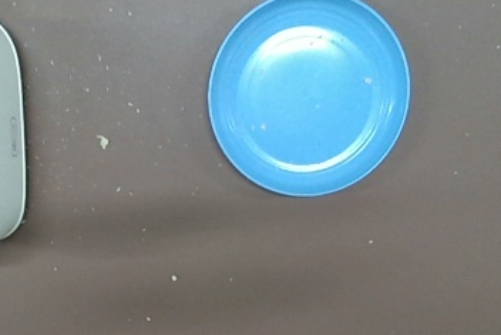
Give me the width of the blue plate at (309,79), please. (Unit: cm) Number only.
19.7
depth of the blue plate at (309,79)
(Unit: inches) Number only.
21.8
